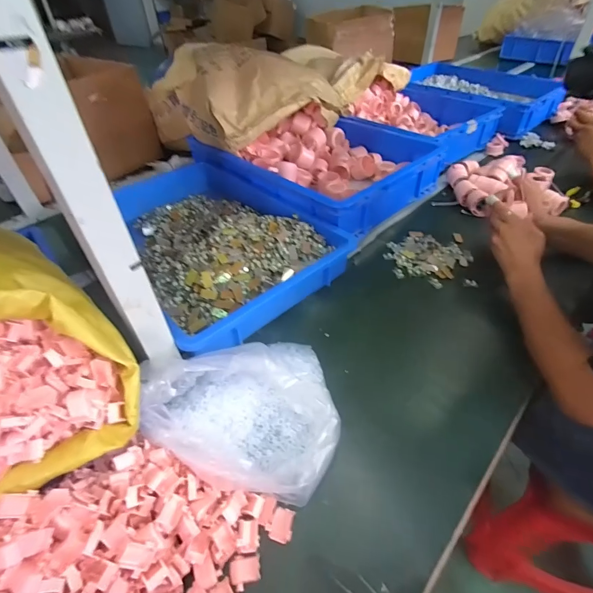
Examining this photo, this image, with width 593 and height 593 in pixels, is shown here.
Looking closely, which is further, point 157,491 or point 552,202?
point 552,202

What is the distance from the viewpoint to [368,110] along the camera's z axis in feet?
3.753

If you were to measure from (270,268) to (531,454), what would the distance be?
27.01 inches

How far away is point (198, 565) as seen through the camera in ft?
1.274

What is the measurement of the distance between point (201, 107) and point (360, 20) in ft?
3.747

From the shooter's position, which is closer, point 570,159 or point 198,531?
point 198,531

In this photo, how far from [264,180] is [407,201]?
0.361m

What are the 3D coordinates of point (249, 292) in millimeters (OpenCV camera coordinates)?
(-84, -8, 634)

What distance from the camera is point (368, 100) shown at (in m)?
1.130

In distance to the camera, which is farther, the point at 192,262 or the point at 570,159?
the point at 570,159

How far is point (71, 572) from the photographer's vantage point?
0.339 metres

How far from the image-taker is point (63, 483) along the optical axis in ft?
1.286

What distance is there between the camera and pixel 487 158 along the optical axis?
106.2 cm

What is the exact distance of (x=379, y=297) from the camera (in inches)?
28.96

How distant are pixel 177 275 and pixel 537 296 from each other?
63.1 cm

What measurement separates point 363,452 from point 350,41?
1.691 m

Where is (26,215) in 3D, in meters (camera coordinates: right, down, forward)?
(-0.704, -0.214, 0.939)

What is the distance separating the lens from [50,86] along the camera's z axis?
278mm

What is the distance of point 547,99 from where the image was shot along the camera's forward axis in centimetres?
117.4

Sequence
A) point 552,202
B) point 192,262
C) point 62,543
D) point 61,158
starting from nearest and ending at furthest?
point 61,158 < point 62,543 < point 192,262 < point 552,202

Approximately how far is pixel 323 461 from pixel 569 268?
0.644 m

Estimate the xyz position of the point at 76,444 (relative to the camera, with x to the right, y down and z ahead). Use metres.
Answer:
(-0.236, 0.159, 0.391)

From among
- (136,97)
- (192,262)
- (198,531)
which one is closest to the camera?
(198,531)
